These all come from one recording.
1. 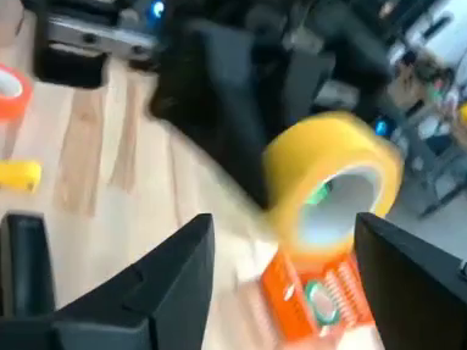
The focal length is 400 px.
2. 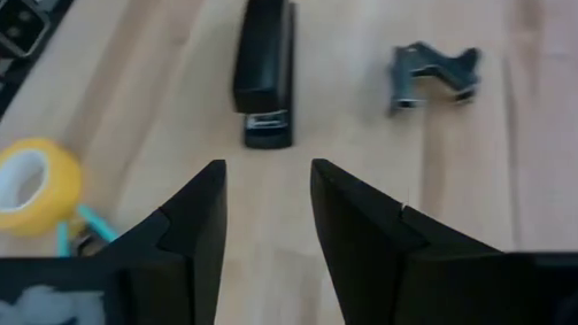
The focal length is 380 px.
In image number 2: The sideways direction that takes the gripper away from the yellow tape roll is right.
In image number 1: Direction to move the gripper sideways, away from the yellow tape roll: left.
